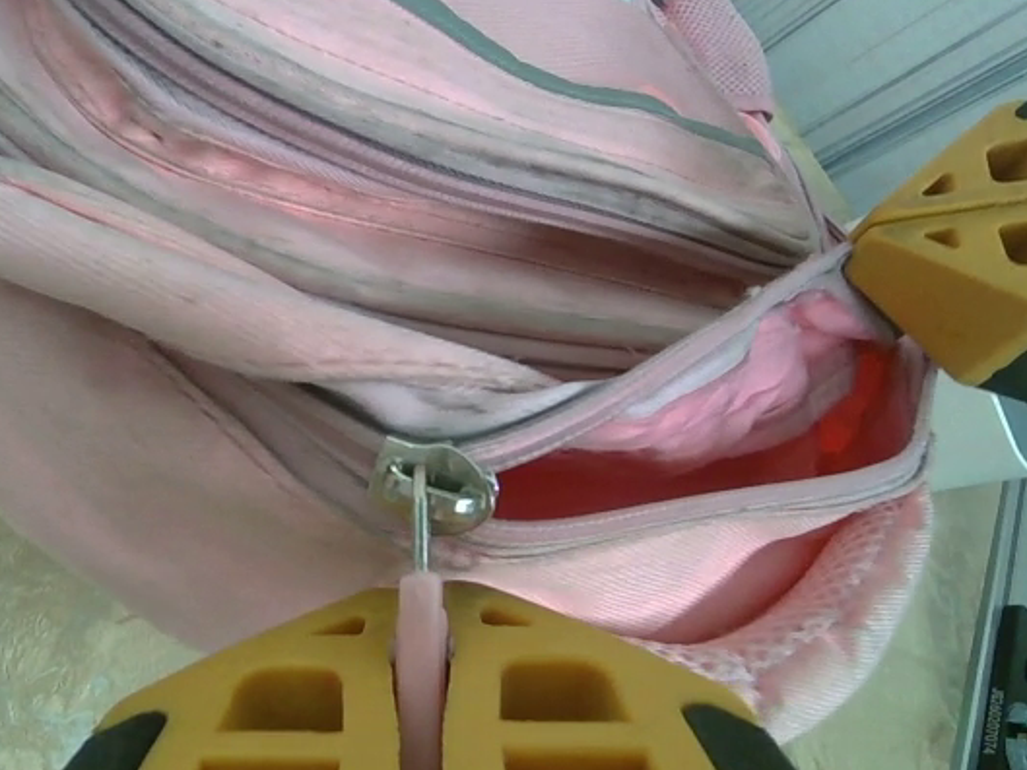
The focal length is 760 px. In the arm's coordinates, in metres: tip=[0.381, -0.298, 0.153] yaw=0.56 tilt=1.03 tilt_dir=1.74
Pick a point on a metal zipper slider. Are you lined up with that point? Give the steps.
Metal zipper slider: at (433, 480)
Spot straight below the gripper: (138, 667)
Error right in the picture ≈ -0.004 m
Error up in the picture ≈ 0.014 m
Picture right, in the arm's axes = (cos(yaw), sin(yaw)) = (cos(0.56), sin(0.56)) = (0.847, 0.531)
Picture up, in the arm's axes = (-sin(yaw), cos(yaw)) = (-0.531, 0.847)
Move = error right × picture right + error up × picture up = -0.004 × (0.847, 0.531) + 0.014 × (-0.531, 0.847) = (-0.011, 0.010) m
Goal = tip + move = (0.381, -0.298) + (-0.011, 0.010) = (0.370, -0.288) m
Length of the move = √((-0.011)² + 0.010²) = 0.015 m
Lined up (within 0.02 m)? 0.015 < 0.02, so yes
